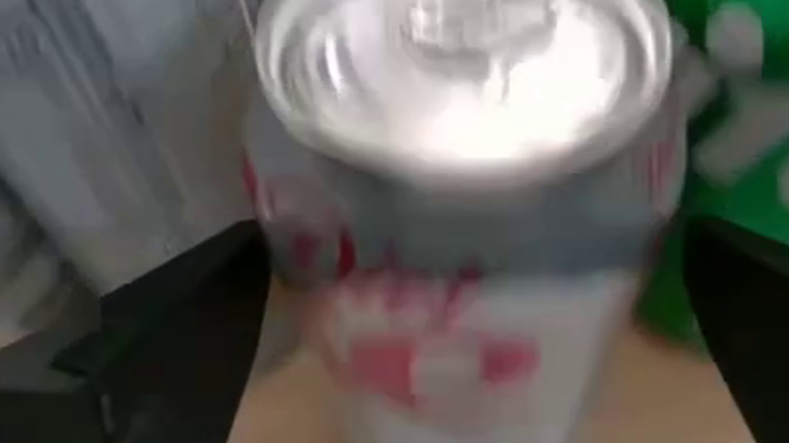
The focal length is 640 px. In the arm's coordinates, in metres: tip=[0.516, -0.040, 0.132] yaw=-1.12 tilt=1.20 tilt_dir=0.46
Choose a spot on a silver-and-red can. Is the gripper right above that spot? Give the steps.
Silver-and-red can: at (463, 170)
Spot straight below the gripper: (474, 258)
Error right in the image: about -0.004 m
Error up in the image: about -0.017 m (measured in the arm's xy plane; from this camera angle, the point appears above the landing spot)
Image right, in the arm's axes = (cos(yaw), sin(yaw)) = (cos(-1.12), sin(-1.12)) = (0.436, -0.900)
Image up, in the arm's axes = (-sin(yaw), cos(yaw)) = (0.900, 0.436)
Move = error right * image right + error up * image up = -0.004 * (0.436, -0.900) + (-0.017) * (0.900, 0.436) = (-0.017, -0.004) m
New position = tip + move = (0.516, -0.040) + (-0.017, -0.004) = (0.499, -0.044) m
Length of the move = sqrt((-0.017)^2 + (-0.004)^2) = 0.017 m
Lined up (within 0.02 m)? 0.017 < 0.02, so yes
